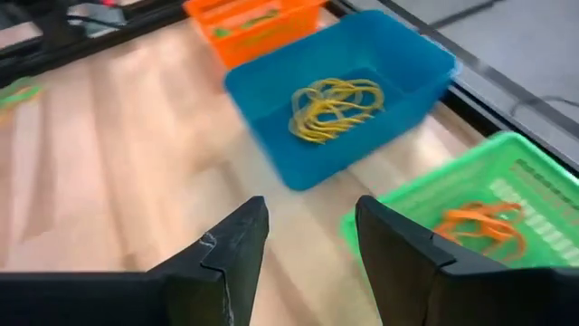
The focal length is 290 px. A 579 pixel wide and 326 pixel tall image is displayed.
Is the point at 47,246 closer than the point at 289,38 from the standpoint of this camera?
Yes

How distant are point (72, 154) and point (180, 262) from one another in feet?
1.15

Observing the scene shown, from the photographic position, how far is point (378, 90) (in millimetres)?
323

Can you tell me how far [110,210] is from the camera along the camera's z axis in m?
0.28

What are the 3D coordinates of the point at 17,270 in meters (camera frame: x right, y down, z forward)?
(-0.240, 0.098, 0.259)

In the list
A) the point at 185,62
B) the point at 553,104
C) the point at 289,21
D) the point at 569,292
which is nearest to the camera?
the point at 569,292

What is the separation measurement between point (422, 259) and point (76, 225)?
31.7 centimetres

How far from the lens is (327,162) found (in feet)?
0.81

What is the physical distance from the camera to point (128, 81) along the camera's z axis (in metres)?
0.40

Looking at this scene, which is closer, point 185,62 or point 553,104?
point 185,62

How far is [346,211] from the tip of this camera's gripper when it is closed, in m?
0.15

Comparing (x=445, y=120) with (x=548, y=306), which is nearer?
(x=548, y=306)

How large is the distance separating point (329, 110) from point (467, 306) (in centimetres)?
27.4

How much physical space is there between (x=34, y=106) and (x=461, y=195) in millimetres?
513

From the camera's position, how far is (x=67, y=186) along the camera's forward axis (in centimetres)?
30.5

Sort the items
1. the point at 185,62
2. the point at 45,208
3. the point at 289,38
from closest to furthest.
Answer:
the point at 45,208
the point at 289,38
the point at 185,62

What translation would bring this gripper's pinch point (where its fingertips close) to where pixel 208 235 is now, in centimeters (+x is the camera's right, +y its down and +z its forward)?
(-3.0, 0.0, -3.6)

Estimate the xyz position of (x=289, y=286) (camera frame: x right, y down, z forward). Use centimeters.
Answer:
(0.2, 9.7, 22.6)

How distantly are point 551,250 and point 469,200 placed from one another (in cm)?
6.0

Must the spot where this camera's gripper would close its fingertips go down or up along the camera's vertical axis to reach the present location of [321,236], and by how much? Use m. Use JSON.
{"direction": "down", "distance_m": 0.045}

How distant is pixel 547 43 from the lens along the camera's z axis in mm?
1559

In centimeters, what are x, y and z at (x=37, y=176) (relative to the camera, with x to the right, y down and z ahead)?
(-27.4, 1.8, 31.9)

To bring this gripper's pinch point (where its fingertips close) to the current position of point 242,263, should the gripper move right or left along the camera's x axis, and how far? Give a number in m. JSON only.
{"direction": "left", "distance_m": 0.021}

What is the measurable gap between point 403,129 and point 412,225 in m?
0.22

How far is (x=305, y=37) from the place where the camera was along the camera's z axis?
0.972ft

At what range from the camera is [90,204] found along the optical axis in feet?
0.95

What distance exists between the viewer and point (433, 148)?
0.28m
